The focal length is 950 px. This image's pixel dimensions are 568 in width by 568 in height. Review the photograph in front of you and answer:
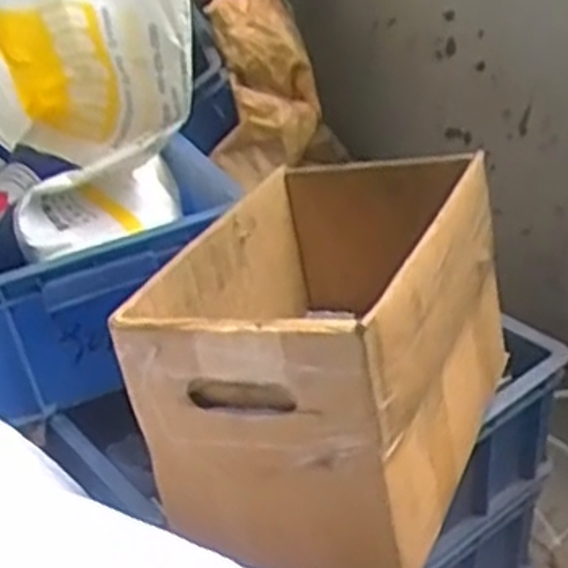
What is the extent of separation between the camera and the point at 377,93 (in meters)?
1.391

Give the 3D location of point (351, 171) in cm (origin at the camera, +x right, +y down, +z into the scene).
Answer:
(5.9, -9.9, 84.8)

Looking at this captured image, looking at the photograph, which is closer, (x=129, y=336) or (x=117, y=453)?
(x=129, y=336)

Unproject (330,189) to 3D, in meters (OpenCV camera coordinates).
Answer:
(0.041, -0.085, 0.862)

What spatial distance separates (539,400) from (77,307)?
41.7 cm

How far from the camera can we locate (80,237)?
0.899 m

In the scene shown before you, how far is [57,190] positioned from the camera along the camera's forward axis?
2.853 ft

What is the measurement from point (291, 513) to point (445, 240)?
8.69 inches

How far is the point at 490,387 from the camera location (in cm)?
80.9

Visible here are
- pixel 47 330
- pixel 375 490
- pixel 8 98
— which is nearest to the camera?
pixel 375 490

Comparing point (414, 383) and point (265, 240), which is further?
point (265, 240)

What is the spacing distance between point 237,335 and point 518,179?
76.9 cm

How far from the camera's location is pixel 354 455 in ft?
1.946

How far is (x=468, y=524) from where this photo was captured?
0.869 m

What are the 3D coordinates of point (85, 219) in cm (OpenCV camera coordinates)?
(-18.8, -6.1, 90.2)

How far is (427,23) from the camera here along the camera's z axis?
128.0 centimetres

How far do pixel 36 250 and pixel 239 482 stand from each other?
334mm

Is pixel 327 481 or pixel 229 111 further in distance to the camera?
pixel 229 111

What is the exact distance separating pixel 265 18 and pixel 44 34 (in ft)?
1.245

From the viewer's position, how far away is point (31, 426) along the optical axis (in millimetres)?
832

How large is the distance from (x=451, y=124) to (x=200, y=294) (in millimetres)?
677

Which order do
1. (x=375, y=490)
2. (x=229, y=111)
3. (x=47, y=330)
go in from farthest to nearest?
1. (x=229, y=111)
2. (x=47, y=330)
3. (x=375, y=490)

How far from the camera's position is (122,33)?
0.852 meters
